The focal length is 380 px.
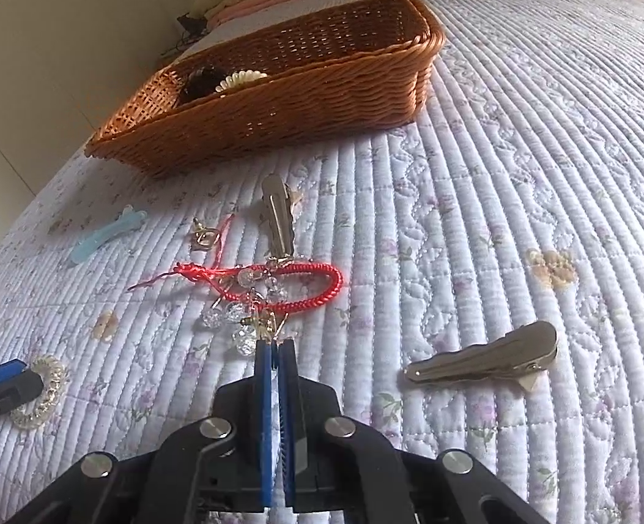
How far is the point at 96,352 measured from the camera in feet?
0.594

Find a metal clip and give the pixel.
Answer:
(278, 212)

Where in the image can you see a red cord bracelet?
(295, 281)

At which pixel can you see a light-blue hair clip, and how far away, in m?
[104, 234], 0.259 m

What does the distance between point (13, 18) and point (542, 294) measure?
161.7 cm

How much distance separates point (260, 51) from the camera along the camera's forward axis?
0.338 m

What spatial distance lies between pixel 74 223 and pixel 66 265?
0.222 ft

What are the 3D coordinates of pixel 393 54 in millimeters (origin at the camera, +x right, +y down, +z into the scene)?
(42, -111, 180)

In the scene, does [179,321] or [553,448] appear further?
[179,321]

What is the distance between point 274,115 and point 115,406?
0.196m

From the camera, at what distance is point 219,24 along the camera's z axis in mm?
1035

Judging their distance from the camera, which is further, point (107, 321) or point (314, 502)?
point (107, 321)

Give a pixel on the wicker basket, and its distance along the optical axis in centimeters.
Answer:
(307,109), 22.7 centimeters

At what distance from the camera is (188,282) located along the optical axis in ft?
0.653

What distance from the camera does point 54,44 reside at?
3.285ft

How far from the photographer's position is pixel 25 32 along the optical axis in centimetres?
86.0

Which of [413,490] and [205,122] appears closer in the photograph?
[413,490]

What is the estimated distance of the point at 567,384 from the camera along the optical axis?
0.107 meters

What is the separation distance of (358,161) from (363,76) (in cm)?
5.4

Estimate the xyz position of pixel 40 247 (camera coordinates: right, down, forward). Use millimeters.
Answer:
(-280, -15, 302)

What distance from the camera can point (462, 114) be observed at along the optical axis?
0.773 ft
